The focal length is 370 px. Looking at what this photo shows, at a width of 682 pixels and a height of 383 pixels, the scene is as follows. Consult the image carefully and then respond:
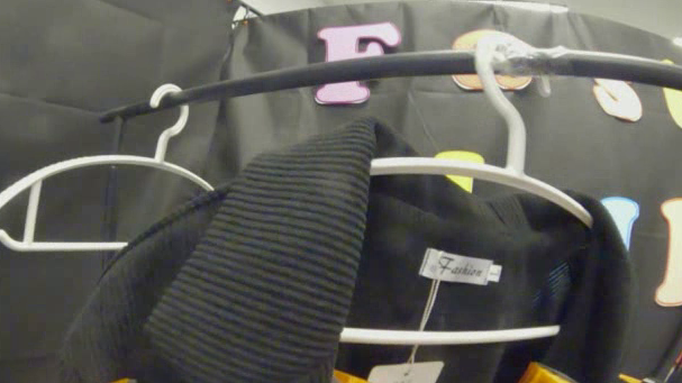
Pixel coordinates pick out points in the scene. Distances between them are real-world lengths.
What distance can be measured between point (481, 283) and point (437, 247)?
0.04 meters

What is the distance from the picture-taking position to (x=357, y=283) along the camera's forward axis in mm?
169

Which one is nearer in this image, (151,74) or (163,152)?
(163,152)

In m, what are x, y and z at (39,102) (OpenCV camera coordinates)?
(-0.707, -0.266, 0.620)

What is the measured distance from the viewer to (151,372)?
0.11 metres

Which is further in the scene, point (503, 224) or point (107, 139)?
point (107, 139)

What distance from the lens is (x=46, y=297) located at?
64.6 cm

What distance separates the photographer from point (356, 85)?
104.8 cm

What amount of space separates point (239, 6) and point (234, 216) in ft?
4.76

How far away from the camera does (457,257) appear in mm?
183

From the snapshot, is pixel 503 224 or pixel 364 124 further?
pixel 503 224

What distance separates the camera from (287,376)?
99 mm

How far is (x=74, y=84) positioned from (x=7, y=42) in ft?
0.79

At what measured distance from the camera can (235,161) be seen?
105.9cm

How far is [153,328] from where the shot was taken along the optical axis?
0.10 meters

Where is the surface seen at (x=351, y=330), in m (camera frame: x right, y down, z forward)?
(0.009, 0.074, 0.161)

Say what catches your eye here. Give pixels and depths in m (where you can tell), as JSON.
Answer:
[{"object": "curved black rail", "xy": [293, 79], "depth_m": 0.259}, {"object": "thin white hanger", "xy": [484, 174]}]

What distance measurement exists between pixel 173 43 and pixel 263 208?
3.695 ft
